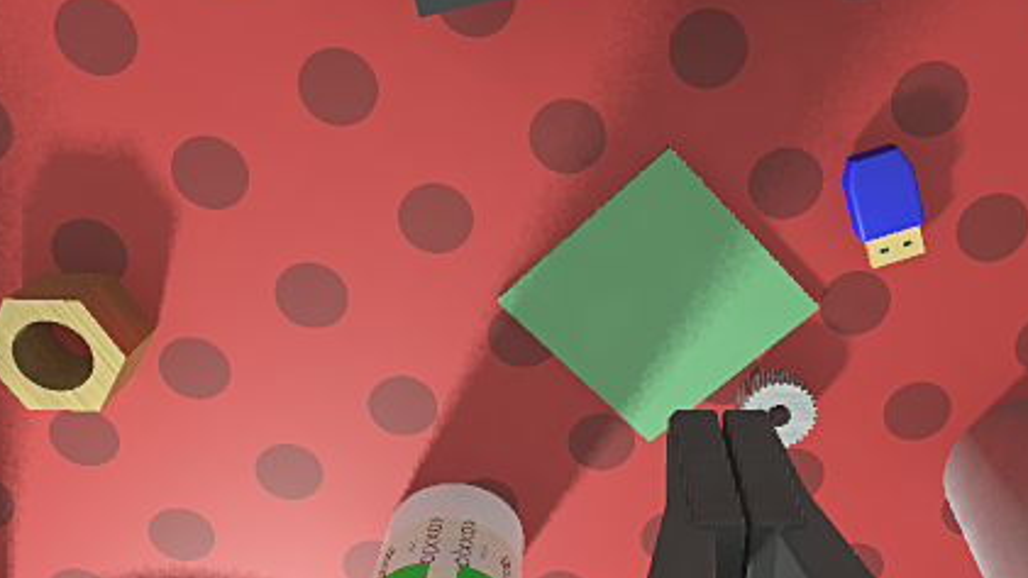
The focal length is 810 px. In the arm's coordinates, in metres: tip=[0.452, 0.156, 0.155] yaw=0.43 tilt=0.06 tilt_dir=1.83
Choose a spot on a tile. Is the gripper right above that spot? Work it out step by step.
Tile: at (658, 296)
Going straight down, the gripper lands at: (672, 294)
Error right in the picture: about -0.004 m
Error up in the picture: about -0.001 m
Picture right, in the arm's axes = (cos(yaw), sin(yaw)) = (cos(0.43), sin(0.43)) = (0.909, 0.417)
Picture up, in the arm's axes = (-sin(yaw), cos(yaw)) = (-0.417, 0.909)
Move = error right * picture right + error up * picture up = -0.004 * (0.909, 0.417) + (-0.001) * (-0.417, 0.909) = (-0.003, -0.003) m
New position = tip + move = (0.452, 0.156) + (-0.003, -0.003) = (0.449, 0.153) m
Distance to move = sqrt((-0.003)^2 + (-0.003)^2) = 0.004 m
Lined up (within 0.02 m)? 0.004 < 0.02, so yes
